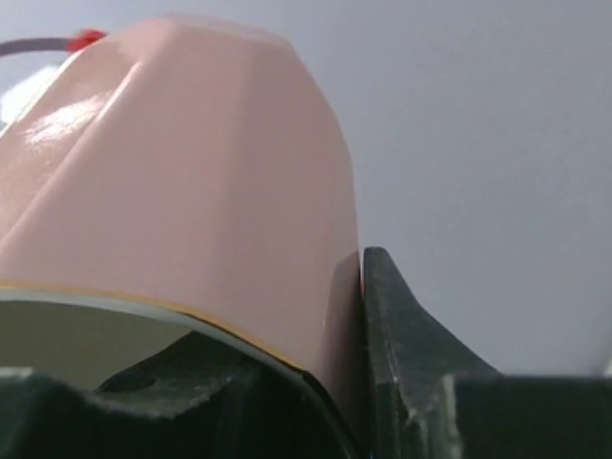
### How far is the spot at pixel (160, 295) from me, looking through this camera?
8.7 cm

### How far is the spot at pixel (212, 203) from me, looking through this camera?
10.0 cm

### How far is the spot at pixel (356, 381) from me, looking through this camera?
10.8 cm

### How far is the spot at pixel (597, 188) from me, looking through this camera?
73.7 cm

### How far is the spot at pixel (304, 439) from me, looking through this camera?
11.4 cm

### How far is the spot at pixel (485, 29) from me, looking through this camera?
67.4 cm

